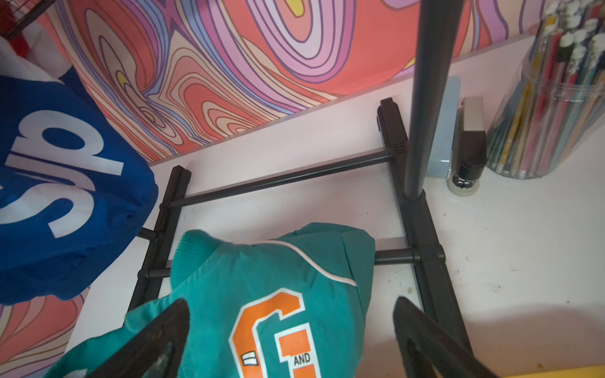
- I need to line up with the stapler at (470, 137). How far sideways (inches)?
- 9.8 inches right
- Would moving the gripper 20 inches in its pointing direction leave it still before the stapler at (470, 137)? Return a boolean.
- false
- quick one: wrist camera frame, up or down for the fingers to point at the stapler at (470, 137)
- up
